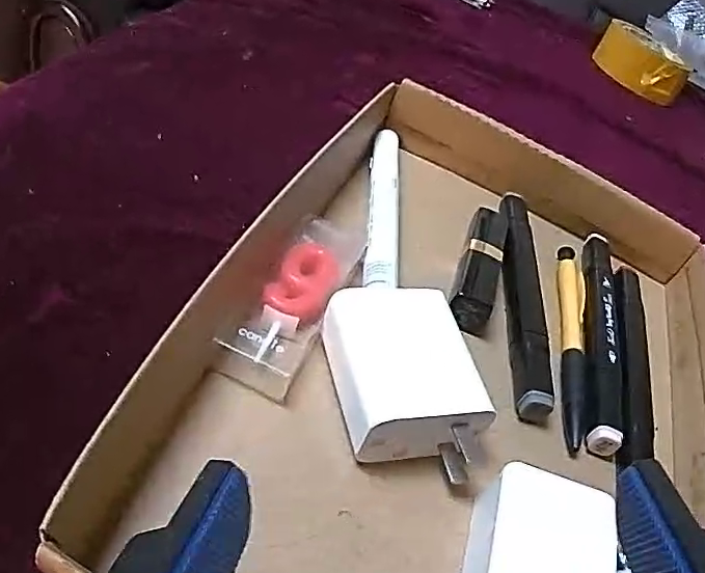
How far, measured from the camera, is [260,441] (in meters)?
0.20

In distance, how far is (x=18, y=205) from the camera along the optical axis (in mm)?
234

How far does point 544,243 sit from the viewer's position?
12.93 inches

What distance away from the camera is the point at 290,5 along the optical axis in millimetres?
450

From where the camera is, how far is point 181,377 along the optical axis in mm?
188

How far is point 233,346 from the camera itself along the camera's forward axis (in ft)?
0.69

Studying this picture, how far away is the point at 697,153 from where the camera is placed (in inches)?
21.27

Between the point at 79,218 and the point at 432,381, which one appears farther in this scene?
the point at 79,218

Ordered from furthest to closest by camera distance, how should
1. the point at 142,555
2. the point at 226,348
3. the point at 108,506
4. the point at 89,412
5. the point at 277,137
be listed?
the point at 277,137 → the point at 226,348 → the point at 89,412 → the point at 108,506 → the point at 142,555

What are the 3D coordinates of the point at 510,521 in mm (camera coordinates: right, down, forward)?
(46, 70, 175)

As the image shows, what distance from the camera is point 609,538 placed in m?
0.18

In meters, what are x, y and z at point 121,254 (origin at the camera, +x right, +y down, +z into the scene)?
(-0.089, -0.012, 0.235)

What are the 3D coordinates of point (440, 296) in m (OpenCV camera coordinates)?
(0.032, 0.004, 0.232)

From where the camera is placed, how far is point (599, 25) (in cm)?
136.1

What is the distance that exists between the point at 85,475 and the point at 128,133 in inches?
7.54

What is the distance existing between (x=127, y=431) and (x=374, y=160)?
0.20 meters

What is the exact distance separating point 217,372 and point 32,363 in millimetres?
64

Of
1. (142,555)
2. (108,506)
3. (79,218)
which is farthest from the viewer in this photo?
(79,218)

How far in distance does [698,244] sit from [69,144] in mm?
335

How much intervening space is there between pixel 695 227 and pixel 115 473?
42.1 cm

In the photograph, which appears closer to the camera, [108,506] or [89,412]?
[108,506]

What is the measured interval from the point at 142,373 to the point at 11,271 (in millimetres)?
90
